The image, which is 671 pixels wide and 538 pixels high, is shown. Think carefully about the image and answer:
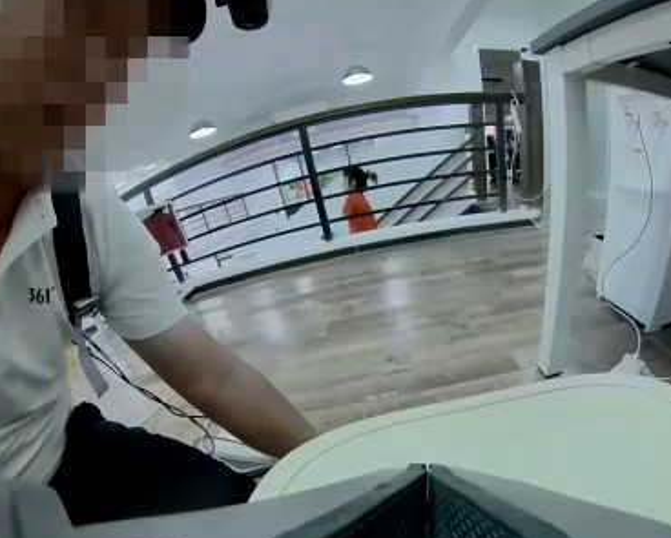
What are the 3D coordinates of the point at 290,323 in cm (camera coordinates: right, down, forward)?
(-20.6, 24.0, 127.1)

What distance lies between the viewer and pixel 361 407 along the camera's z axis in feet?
2.173

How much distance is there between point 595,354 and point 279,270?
2023mm

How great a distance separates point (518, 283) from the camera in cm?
102.8

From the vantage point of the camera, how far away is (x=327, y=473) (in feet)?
0.407

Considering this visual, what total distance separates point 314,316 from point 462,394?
0.806m

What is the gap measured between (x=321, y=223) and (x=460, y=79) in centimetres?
331.1

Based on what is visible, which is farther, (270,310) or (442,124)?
(442,124)

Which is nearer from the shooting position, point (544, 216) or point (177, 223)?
point (544, 216)

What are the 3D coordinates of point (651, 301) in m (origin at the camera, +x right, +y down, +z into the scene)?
(0.921, 0.040, 0.475)

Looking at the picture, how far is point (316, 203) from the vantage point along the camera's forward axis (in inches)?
86.28

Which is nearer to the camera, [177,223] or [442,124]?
[442,124]

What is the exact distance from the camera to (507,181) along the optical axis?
1.941 meters

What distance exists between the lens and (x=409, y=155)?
201.7cm

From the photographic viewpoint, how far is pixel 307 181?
217.9cm

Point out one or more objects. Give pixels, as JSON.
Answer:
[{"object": "lid", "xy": [640, 445]}]

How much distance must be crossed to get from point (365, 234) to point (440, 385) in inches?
66.60

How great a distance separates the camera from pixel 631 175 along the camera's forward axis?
53.5cm
